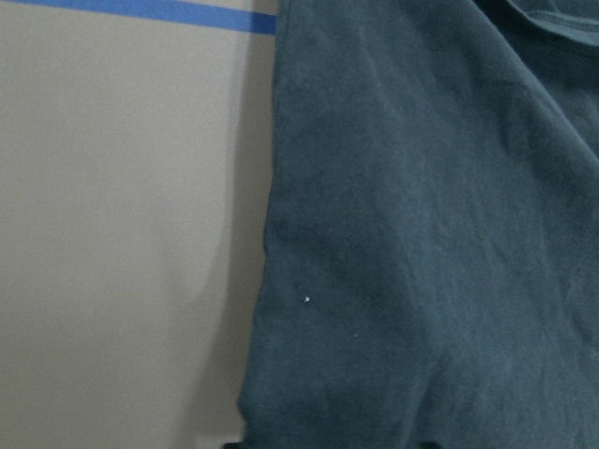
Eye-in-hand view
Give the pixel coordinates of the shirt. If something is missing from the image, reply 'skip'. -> (421, 234)
